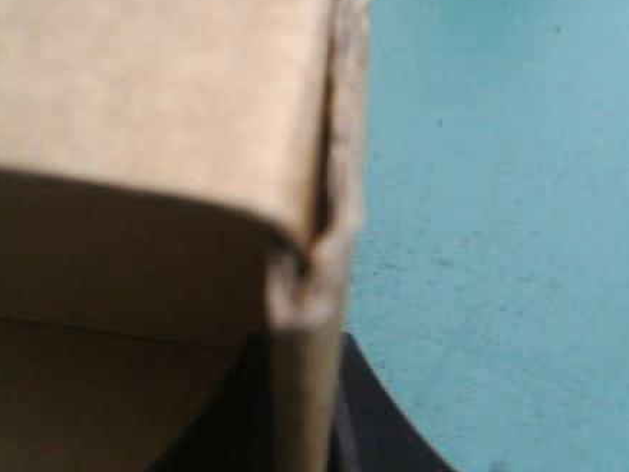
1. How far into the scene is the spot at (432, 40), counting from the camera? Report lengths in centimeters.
Looks like 33.4 centimeters.
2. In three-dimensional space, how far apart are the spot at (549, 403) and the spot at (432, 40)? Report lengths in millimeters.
It's about 175 millimeters.
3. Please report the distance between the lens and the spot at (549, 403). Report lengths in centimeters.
It's roughly 24.5 centimeters from the lens.
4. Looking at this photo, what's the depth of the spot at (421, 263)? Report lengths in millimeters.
270 millimeters from the camera.
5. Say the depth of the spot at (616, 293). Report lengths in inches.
10.6 inches, roughly.
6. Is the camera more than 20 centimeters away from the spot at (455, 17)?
yes
